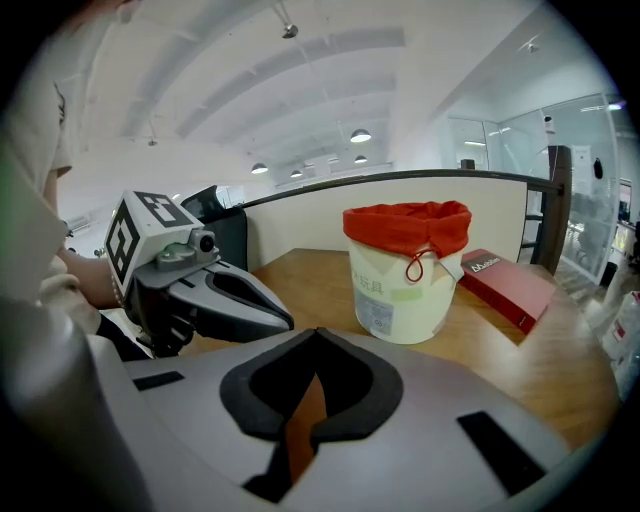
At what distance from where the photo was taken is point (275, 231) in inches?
29.66

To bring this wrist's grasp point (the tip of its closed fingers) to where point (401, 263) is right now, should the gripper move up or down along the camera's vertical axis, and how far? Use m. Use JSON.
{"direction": "up", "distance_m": 0.041}

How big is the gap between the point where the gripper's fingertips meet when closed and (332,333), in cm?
2.0

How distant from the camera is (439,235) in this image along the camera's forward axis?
0.126 meters

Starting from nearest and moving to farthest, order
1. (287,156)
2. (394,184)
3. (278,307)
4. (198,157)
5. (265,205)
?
(278,307) < (394,184) < (265,205) < (198,157) < (287,156)

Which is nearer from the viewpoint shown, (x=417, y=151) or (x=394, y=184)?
(x=394, y=184)

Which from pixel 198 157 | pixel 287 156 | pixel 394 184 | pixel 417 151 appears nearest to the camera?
pixel 394 184

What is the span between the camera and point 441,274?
0.146 meters

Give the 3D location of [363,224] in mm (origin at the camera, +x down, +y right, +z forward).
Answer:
(-33, 53, 170)

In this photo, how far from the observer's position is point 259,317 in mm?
109

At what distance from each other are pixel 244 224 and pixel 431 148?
3617 millimetres

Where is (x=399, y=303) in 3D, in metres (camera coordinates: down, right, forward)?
(0.064, 0.104, 0.173)

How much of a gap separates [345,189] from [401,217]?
0.511 metres

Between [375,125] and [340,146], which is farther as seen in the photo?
[340,146]

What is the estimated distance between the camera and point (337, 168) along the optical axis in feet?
15.134

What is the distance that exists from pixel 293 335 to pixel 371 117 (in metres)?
5.050

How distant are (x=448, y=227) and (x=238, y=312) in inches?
8.14

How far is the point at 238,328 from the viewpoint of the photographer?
101 mm

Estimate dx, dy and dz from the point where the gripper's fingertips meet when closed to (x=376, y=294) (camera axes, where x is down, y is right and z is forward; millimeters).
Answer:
(3, 86, 86)

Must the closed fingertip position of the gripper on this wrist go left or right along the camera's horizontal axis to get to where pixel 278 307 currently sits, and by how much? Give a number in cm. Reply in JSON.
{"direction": "left", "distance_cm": 3.0}

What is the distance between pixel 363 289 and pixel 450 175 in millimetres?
656

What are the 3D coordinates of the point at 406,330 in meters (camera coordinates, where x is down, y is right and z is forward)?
(0.111, 0.127, 0.184)

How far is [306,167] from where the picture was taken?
16.005ft

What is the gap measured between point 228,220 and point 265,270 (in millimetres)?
361

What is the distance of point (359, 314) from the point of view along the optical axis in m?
0.253

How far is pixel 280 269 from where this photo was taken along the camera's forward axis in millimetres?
554

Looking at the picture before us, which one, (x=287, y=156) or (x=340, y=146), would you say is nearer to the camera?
(x=340, y=146)
